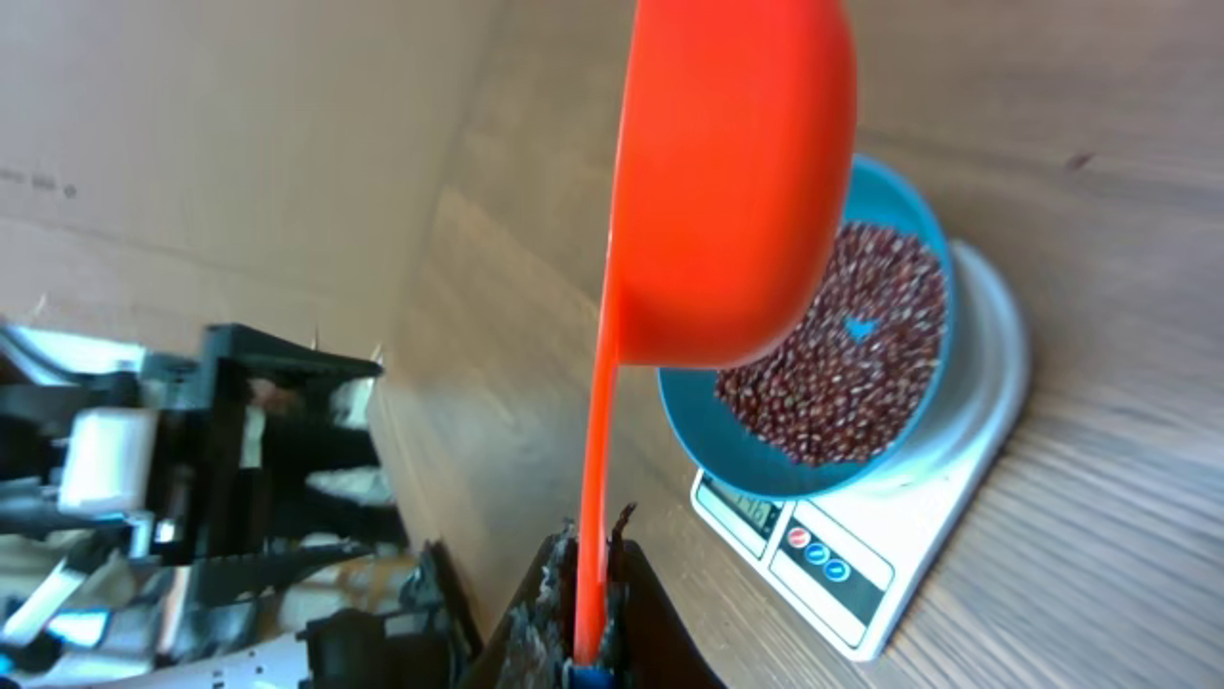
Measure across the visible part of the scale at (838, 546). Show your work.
Actual span ~ 19.8 cm
Edges: (769, 581), (1023, 327)
Apparent span = sqrt((1023 - 769)**2 + (581 - 327)**2) = 359 px
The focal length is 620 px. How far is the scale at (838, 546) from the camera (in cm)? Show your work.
Distance = focal length * actual span / apparent span = 620 * 19.8 / 359 = 34.2 cm
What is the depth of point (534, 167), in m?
0.748
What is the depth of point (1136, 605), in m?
0.255
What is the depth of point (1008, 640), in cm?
28.7
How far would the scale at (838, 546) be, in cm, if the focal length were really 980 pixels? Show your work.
Distance = focal length * actual span / apparent span = 980 * 19.8 / 359 = 54.1 cm
